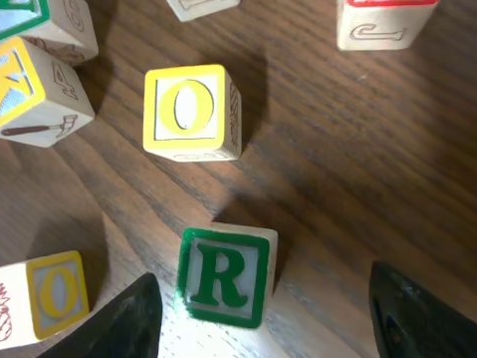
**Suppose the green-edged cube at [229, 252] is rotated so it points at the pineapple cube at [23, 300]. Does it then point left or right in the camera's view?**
Left.

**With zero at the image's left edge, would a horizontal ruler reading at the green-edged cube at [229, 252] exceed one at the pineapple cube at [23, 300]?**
Yes.

